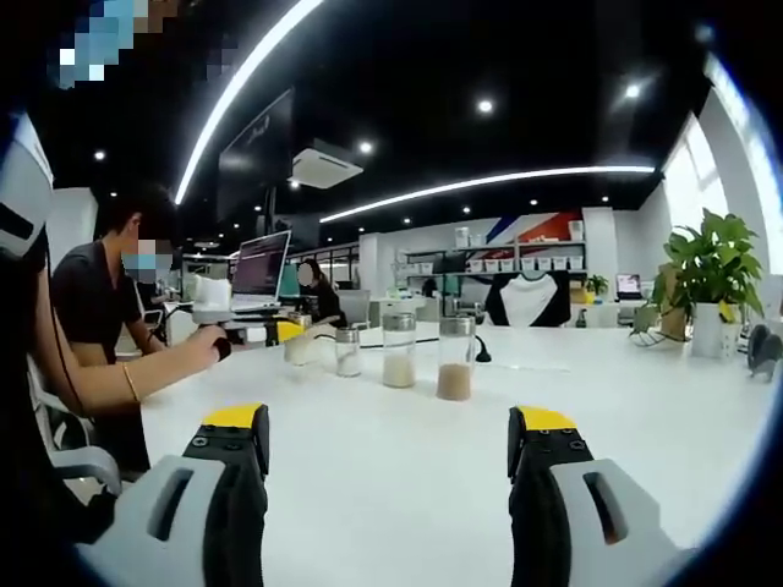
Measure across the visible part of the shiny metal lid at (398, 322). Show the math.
Real span ≈ 5.2 cm
Endpoints: (383, 322), (415, 322)
Span in pixels = 415 - 383 = 32 px
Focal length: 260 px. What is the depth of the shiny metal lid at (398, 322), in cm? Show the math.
Distance = focal length * real span / span in pixels = 260 * 5.2 / 32 = 42.2 cm
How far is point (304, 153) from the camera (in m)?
2.635
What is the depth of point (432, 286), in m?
5.843
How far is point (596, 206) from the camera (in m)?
3.619
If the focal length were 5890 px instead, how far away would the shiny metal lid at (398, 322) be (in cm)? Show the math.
Distance = focal length * real span / span in pixels = 5890 * 5.2 / 32 = 957.1 cm
